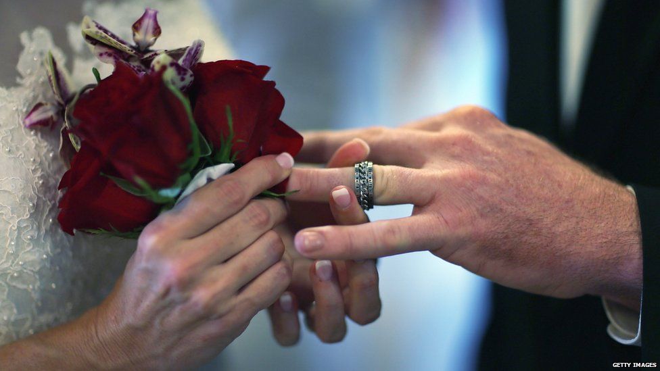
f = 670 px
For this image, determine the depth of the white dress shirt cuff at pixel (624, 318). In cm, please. 33.9 cm
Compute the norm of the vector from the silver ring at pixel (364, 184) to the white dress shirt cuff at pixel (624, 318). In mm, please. 154 mm
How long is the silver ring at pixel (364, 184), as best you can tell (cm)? 2.2 cm
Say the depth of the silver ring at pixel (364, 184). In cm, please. 30.0 cm
